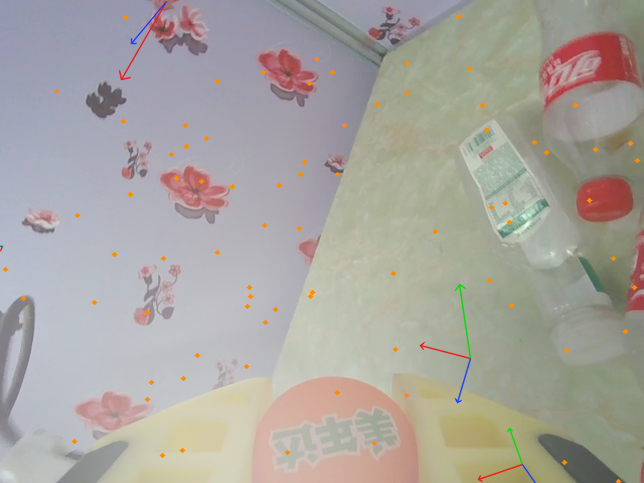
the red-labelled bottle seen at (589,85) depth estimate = 0.260 m
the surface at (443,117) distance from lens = 0.494 m
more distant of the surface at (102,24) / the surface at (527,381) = the surface at (102,24)
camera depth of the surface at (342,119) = 0.771 m
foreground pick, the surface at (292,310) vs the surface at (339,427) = the surface at (339,427)
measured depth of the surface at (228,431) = 0.068 m
